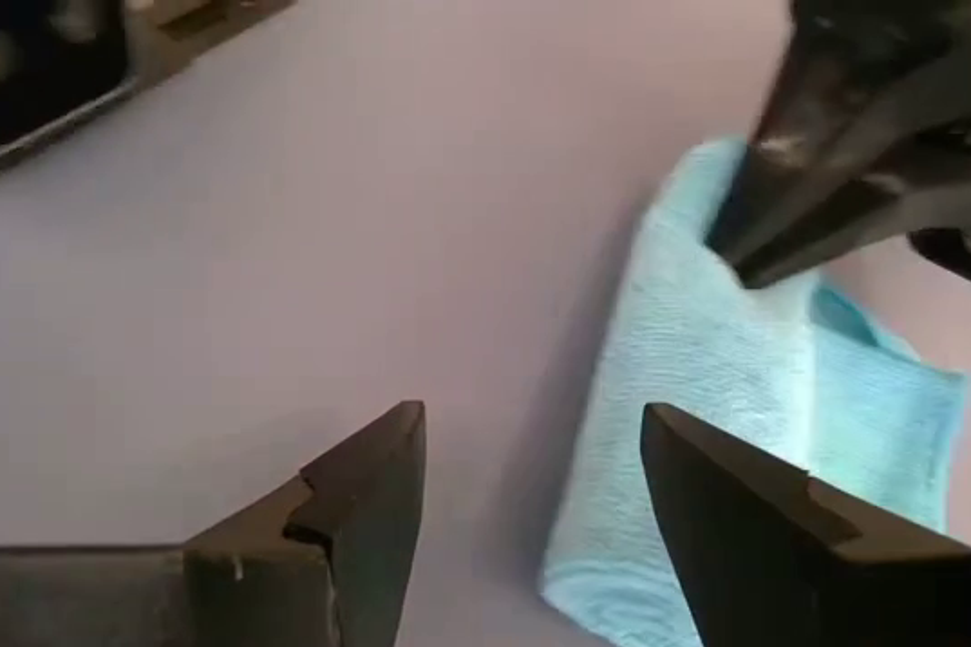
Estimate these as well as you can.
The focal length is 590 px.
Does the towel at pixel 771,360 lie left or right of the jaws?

right

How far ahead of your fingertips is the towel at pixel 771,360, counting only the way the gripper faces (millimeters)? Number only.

71

